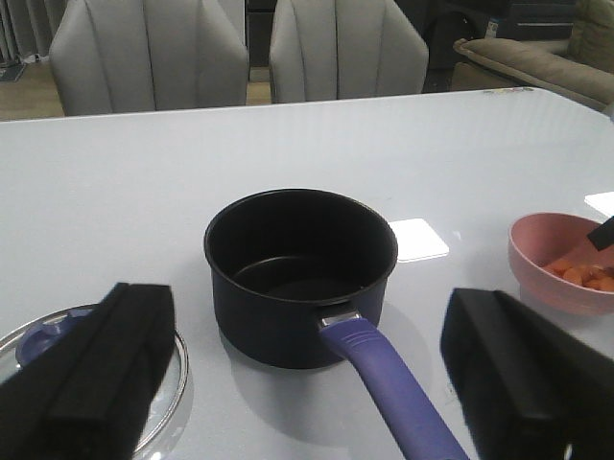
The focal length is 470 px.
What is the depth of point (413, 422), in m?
0.255
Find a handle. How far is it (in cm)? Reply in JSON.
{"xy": [423, 436], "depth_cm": 24.8}
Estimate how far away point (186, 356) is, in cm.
40.1
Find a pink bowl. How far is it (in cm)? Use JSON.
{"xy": [542, 237], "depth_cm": 52.4}
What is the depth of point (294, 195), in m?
0.482
